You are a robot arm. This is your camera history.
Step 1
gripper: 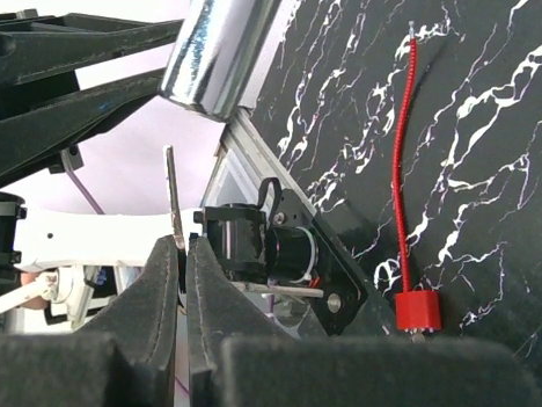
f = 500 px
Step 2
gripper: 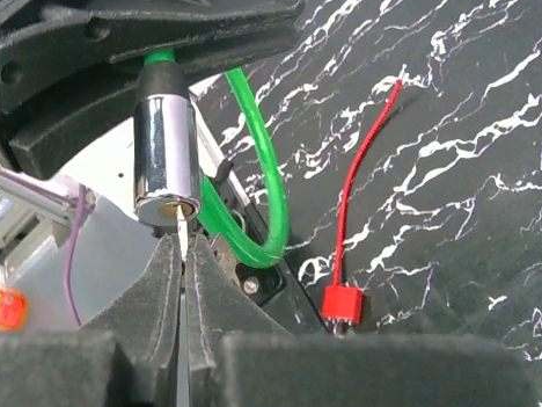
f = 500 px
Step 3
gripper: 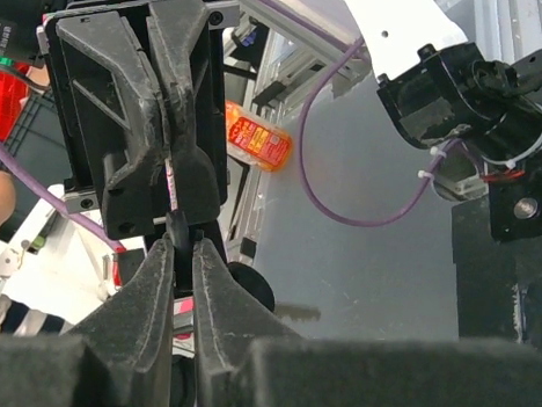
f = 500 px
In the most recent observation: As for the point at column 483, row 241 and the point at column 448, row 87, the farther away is the point at column 483, row 241.
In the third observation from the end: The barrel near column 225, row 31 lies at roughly 13.8 centimeters from the camera.
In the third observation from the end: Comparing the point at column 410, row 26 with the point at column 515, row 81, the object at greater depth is the point at column 410, row 26.
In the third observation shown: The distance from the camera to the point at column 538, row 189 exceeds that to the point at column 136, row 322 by 38.9 centimeters.
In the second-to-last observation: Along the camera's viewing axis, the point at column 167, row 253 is 12.5 centimeters out.
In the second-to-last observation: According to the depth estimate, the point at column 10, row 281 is 89.5 centimeters from the camera.
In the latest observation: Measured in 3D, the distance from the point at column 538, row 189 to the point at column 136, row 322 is 46.4 centimeters.
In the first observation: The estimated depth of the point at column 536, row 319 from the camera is 38.0 centimeters.
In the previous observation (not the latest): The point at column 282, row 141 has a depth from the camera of 64.3 centimeters.
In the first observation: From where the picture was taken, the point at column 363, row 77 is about 56.7 centimeters away.
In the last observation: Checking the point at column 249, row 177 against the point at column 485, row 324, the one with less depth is the point at column 485, row 324.
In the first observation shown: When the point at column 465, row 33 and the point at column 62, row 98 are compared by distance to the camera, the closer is the point at column 62, row 98.
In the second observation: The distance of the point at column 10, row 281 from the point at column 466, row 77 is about 82.5 centimeters.
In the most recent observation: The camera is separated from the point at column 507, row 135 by 46.6 centimeters.
